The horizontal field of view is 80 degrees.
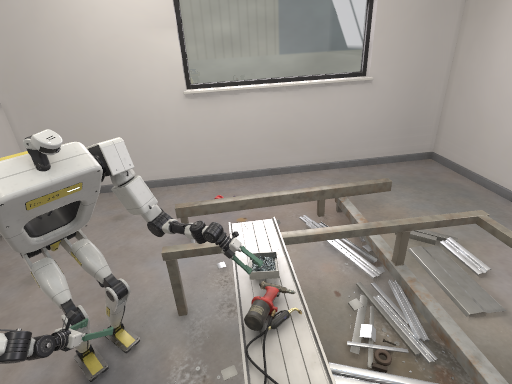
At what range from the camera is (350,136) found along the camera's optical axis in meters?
3.893

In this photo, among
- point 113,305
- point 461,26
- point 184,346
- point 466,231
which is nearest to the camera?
point 113,305

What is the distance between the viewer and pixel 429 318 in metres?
1.719

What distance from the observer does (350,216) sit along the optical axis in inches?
105.99

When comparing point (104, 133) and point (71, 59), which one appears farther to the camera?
point (104, 133)

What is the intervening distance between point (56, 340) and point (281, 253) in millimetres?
1069

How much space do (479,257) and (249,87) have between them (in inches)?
105.99

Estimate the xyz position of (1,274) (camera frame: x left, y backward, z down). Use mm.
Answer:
(2083, -2487, 675)

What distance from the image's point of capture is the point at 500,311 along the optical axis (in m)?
1.891

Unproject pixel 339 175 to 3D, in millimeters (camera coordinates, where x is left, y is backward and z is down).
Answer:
(-1061, -3858, -210)

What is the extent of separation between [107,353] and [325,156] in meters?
3.152

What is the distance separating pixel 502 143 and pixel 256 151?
2612 millimetres

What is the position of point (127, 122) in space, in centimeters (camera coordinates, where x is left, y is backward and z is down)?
(146.1, -345.3, -79.0)

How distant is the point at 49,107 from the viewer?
3277 mm

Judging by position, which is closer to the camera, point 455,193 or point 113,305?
point 113,305

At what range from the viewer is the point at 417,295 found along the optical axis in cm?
181.5

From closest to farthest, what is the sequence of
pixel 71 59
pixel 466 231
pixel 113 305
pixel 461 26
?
pixel 113 305, pixel 466 231, pixel 71 59, pixel 461 26

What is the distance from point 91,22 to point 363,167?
3.496 metres

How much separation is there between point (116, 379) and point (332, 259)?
1.648 m

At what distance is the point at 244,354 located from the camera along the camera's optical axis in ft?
3.780

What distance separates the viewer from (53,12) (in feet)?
9.568

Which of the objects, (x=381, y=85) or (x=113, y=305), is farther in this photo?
(x=381, y=85)

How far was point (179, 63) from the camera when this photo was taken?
3.257 metres
